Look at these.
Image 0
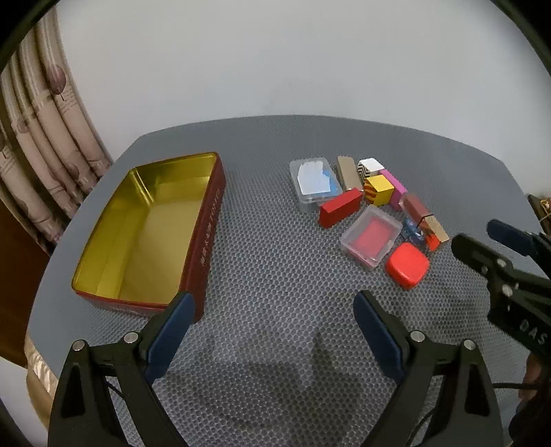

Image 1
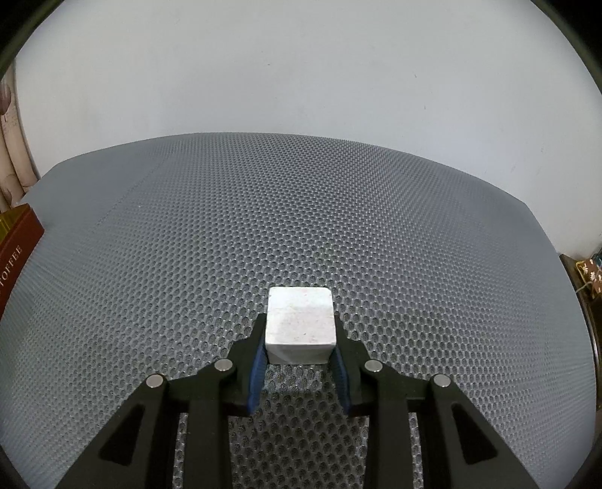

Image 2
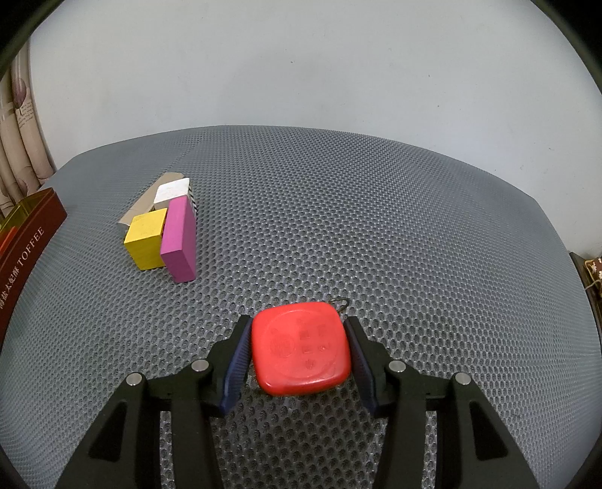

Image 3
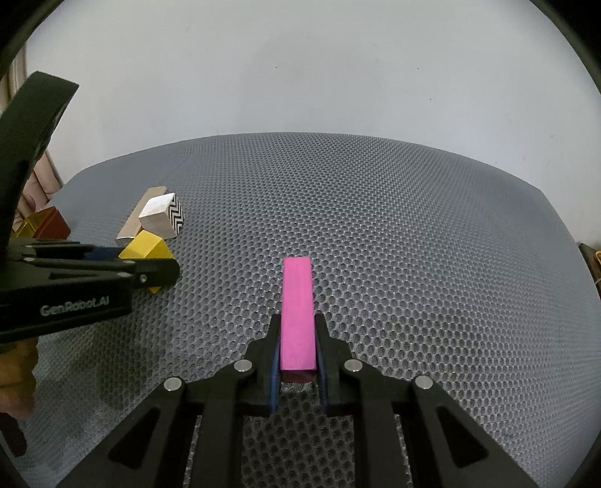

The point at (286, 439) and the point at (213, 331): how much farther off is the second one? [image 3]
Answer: Roughly 1.8in.
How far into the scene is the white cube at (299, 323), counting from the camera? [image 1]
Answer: Roughly 4.4in.
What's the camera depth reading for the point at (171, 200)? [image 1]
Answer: Roughly 8.8in.
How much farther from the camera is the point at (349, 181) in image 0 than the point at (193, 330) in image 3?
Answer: 5.1in.
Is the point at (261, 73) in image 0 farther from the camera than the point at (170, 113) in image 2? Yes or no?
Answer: Yes.
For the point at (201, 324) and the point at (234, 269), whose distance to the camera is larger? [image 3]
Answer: The point at (234, 269).
